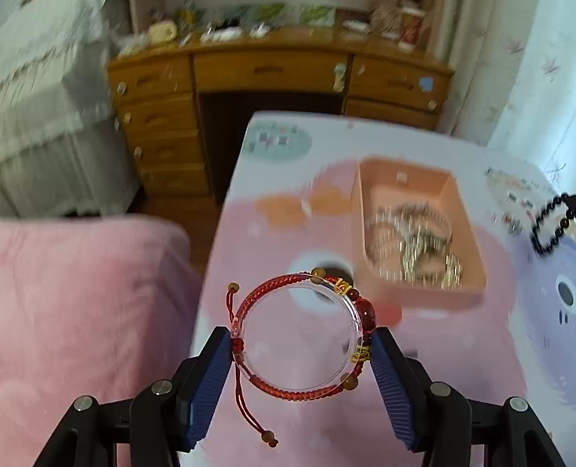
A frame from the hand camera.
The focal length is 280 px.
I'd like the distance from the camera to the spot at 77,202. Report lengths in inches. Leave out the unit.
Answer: 43.1
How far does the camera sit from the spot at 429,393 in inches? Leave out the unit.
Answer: 2.6
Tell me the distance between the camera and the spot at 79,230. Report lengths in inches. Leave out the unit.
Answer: 18.5
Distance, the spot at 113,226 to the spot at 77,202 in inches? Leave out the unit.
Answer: 36.6
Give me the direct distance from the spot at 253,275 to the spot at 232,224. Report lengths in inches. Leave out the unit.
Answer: 2.9
